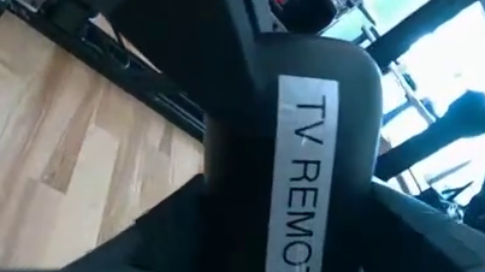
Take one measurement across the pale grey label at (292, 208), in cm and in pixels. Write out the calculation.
True size ≈ 1.3 cm
Endpoints: (270, 207), (328, 211)
Apparent size = √((328 − 270)² + (211 − 207)²) = 58 px
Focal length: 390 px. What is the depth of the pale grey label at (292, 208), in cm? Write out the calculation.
Distance from the camera = focal length × true size / apparent size = 390 × 1.3 / 58 = 8.7 cm
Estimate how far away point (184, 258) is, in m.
0.075
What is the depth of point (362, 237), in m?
0.094
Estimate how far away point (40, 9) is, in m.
0.503
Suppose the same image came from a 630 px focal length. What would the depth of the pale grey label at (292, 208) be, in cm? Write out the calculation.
Distance from the camera = focal length × true size / apparent size = 630 × 1.3 / 58 = 14.1 cm
